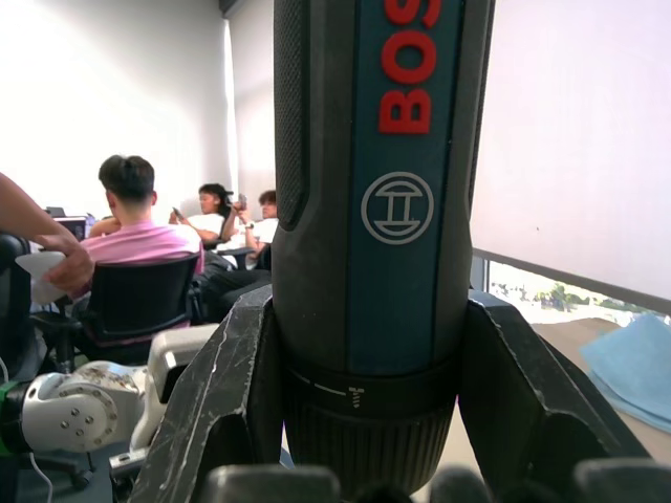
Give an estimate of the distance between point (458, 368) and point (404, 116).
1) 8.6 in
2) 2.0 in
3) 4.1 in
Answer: 2
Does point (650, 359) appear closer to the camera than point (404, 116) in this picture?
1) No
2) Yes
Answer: 1
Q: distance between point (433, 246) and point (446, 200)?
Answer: 0.3 in
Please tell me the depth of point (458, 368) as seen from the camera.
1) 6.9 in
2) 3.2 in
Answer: 2
